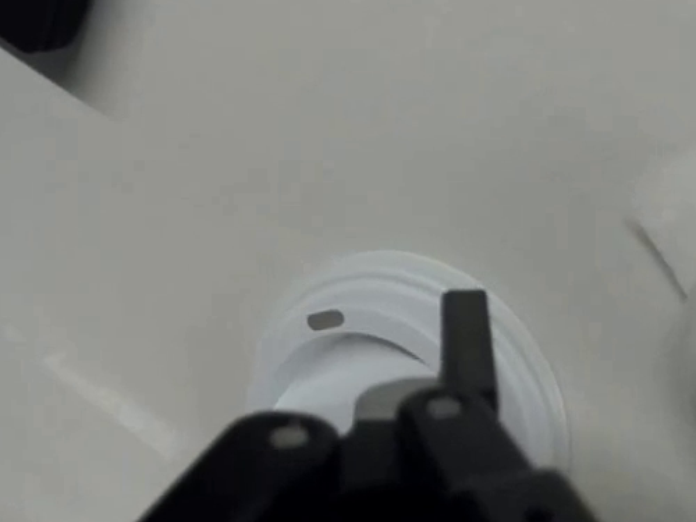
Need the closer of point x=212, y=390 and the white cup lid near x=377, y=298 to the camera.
The white cup lid near x=377, y=298
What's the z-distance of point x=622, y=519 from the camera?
25.1 centimetres
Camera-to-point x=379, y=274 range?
25.9 centimetres
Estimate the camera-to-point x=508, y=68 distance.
23.4 centimetres
